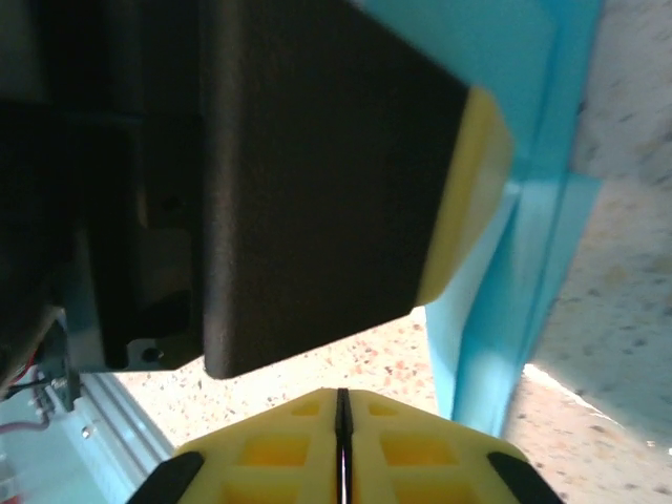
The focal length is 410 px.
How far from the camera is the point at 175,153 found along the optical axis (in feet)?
0.174

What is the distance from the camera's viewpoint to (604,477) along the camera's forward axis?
0.099m

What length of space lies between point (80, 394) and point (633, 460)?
1.356ft

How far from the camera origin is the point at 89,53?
0.047 meters

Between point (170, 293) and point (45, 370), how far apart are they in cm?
44.5

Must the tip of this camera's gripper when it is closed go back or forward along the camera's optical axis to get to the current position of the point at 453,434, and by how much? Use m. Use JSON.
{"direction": "back", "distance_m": 0.025}

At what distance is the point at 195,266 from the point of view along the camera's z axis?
0.061 meters

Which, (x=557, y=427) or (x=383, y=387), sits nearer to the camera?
(x=557, y=427)

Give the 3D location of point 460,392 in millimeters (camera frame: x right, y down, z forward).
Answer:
(36, 40, 121)

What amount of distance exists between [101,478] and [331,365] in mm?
336

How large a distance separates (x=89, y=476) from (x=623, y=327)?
46.1 cm

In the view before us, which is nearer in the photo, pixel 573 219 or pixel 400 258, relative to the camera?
pixel 400 258

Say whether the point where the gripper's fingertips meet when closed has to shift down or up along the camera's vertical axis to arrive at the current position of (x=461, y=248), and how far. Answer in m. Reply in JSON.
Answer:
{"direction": "up", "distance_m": 0.036}

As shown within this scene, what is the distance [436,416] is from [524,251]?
0.166ft

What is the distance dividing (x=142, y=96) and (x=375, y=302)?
4.3cm

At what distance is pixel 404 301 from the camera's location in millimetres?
67

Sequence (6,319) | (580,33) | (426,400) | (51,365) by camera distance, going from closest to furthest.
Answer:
1. (6,319)
2. (580,33)
3. (426,400)
4. (51,365)

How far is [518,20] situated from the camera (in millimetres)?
94

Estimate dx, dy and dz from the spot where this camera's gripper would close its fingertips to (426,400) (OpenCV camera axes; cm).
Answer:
(2.7, 1.1, 3.6)

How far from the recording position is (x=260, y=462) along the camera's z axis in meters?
0.069

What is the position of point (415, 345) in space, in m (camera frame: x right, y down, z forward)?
(0.024, 0.028, 0.128)

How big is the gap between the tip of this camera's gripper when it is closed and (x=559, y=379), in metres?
0.055

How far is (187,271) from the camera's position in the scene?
63mm

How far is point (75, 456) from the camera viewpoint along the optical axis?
1.339 ft

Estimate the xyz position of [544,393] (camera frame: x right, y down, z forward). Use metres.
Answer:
(0.053, 0.035, 0.105)

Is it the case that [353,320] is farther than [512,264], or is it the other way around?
[512,264]

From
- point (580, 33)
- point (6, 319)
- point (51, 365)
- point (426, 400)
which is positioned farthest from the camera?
point (51, 365)
